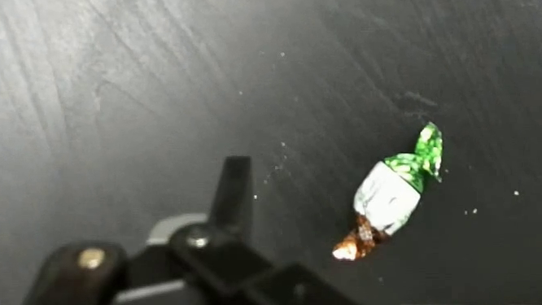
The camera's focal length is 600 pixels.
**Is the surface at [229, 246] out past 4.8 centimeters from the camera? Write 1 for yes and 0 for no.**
1

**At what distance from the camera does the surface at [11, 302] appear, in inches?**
9.7 inches

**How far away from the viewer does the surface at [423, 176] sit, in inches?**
9.1 inches

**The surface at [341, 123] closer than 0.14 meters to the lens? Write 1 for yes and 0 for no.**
0

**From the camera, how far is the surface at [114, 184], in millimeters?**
240 millimeters

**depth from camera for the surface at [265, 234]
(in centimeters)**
23.9 centimeters

